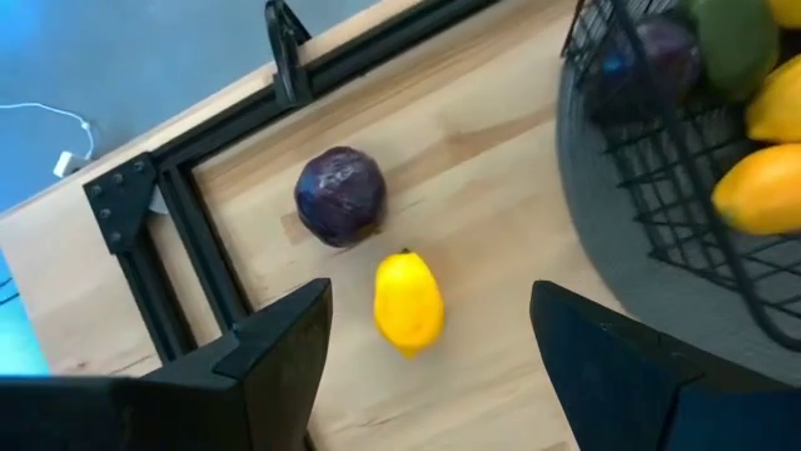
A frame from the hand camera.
[request] To reach the purple plum, what x, y, z offset in cm should be added to the fingertip position? Axes are the camera's: x right, y down, z forward.
[reply] -5.1, -3.9, 15.0
[request] How far is the lemon from the closed-fingertip point along each camera axis (x right, y down, z forward)? Report x, y, z in cm, measured from the fingertips.
[reply] -0.7, 2.7, 15.3
